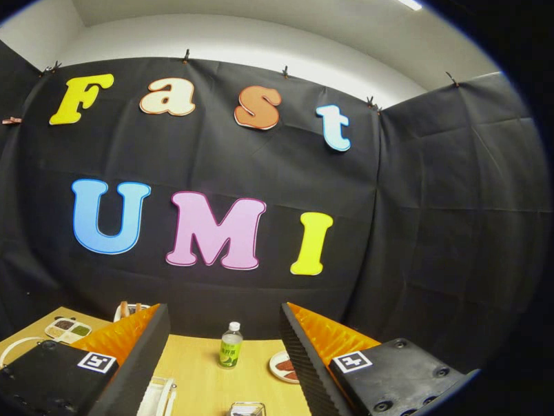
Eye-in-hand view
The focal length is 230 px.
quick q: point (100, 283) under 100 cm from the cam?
yes
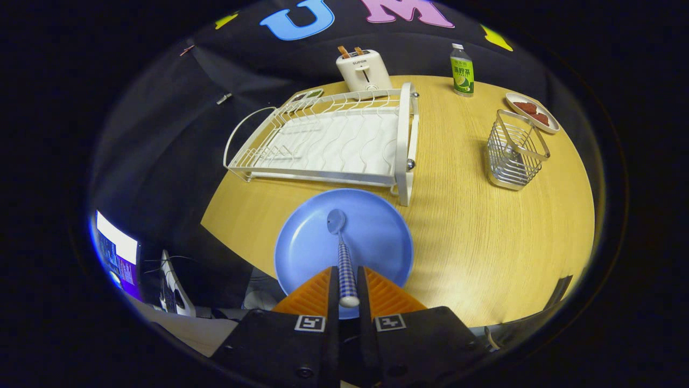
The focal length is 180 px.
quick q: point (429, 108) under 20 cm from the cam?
no
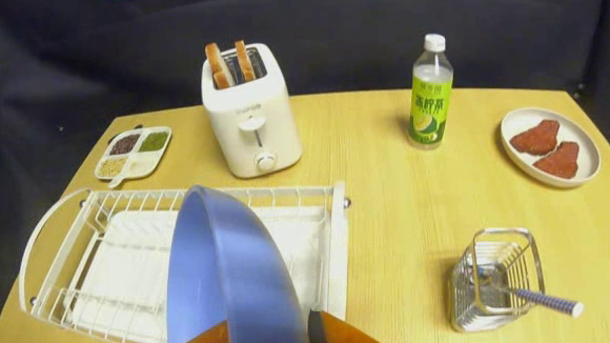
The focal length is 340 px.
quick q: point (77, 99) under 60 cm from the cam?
no
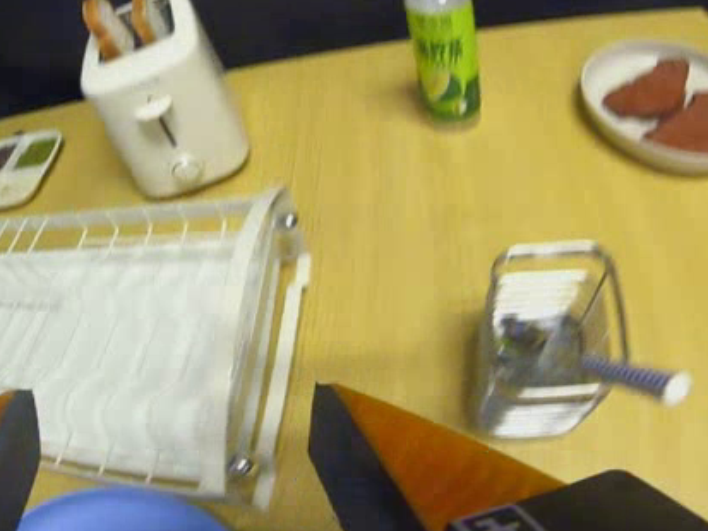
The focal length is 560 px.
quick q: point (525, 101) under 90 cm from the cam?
yes
